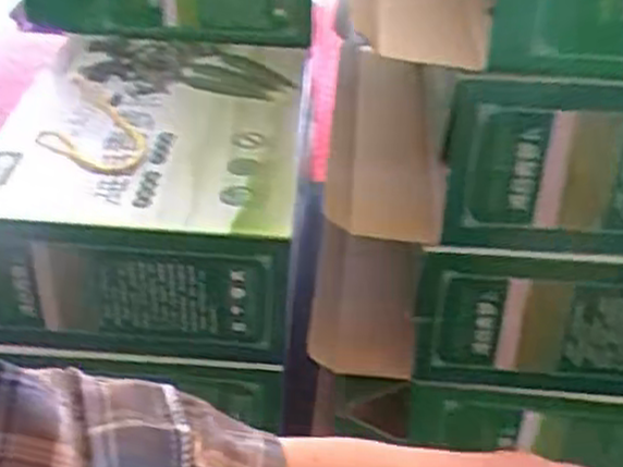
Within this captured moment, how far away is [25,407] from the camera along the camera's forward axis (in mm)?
340

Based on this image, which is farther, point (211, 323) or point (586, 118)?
point (211, 323)

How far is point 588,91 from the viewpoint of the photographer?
1.849 ft

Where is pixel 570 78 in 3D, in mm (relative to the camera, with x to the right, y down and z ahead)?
(172, -103, 558)

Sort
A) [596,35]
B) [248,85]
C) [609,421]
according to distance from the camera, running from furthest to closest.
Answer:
[248,85] > [609,421] > [596,35]

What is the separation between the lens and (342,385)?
72.5cm

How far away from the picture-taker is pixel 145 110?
30.95 inches

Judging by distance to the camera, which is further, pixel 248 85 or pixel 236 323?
pixel 248 85

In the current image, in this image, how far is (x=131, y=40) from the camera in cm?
91.1

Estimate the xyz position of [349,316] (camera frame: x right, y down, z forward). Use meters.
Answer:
(0.031, 0.069, 0.690)

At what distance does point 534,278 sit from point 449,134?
12.8 centimetres

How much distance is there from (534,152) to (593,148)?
0.039 meters

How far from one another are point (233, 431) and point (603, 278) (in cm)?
35.0

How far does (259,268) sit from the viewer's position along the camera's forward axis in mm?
650

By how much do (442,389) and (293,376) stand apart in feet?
0.418

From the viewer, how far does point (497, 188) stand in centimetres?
60.1

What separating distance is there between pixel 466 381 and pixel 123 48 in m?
0.517

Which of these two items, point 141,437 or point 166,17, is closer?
point 141,437

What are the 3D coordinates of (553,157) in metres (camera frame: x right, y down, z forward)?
(0.168, -0.053, 0.584)

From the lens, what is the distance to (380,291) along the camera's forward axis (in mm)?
666

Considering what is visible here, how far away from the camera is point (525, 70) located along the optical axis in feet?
1.809

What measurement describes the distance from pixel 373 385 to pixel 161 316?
0.191 meters

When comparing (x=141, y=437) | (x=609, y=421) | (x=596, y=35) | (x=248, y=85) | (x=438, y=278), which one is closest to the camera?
(x=141, y=437)
